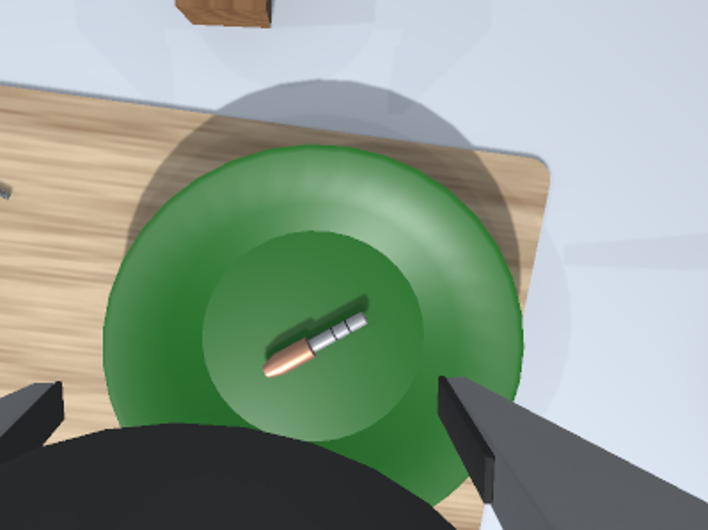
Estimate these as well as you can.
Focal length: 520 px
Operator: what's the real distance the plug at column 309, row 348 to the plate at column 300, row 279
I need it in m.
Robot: Estimated: 0.032 m.
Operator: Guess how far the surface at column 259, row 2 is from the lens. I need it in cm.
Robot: Roughly 18.8 cm.
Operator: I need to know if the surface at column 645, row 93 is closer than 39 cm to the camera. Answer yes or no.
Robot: yes
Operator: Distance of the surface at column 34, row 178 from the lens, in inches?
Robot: Around 8.9 in.
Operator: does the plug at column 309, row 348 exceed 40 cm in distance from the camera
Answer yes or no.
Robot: no
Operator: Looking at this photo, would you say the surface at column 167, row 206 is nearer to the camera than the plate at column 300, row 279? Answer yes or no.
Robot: yes
